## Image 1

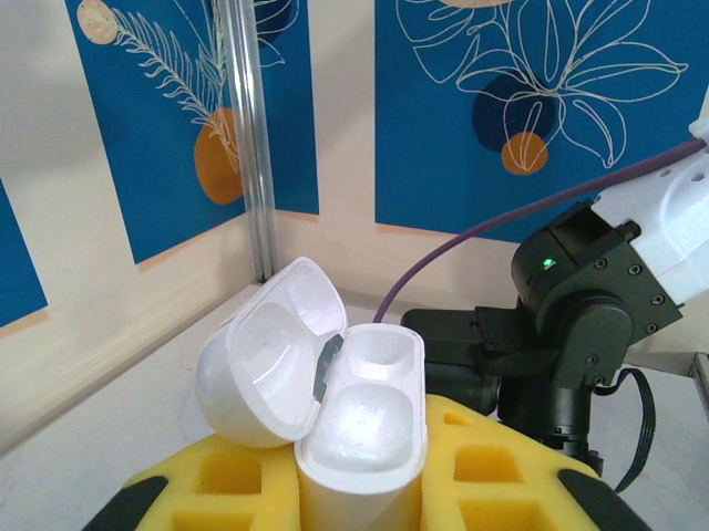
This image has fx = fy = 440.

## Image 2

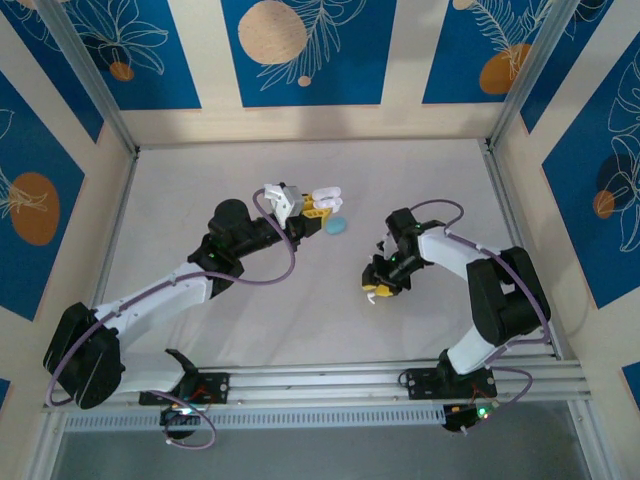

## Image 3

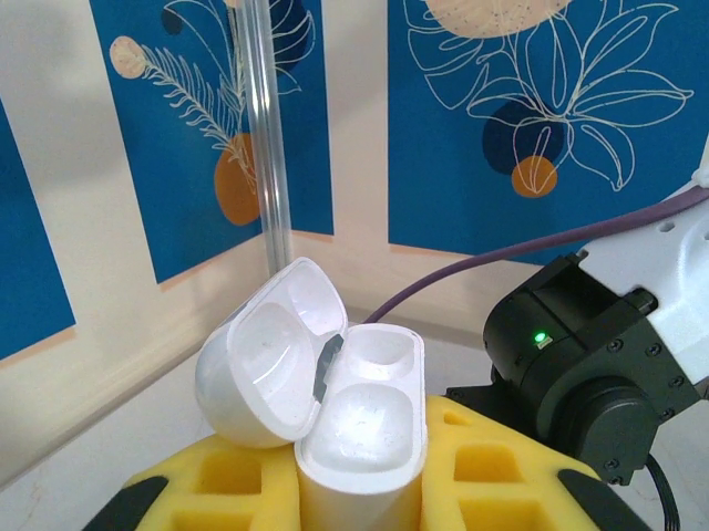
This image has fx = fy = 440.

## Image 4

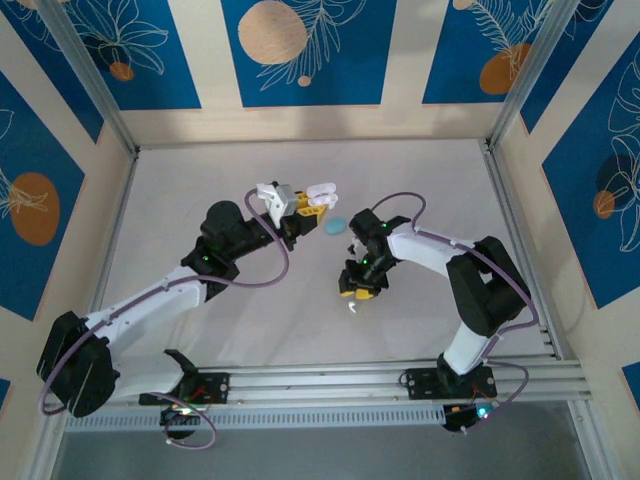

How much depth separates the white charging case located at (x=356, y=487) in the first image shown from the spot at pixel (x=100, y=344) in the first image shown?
Around 53cm, I think.
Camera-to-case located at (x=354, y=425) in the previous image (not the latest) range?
I'd estimate 7cm.
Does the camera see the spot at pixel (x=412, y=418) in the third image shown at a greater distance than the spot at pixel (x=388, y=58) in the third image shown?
No.
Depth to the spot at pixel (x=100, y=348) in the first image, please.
The depth is 59cm.
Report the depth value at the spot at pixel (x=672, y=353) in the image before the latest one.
About 17cm from the camera.
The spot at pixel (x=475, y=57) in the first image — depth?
Approximately 59cm.
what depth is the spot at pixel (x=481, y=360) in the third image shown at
Around 65cm.
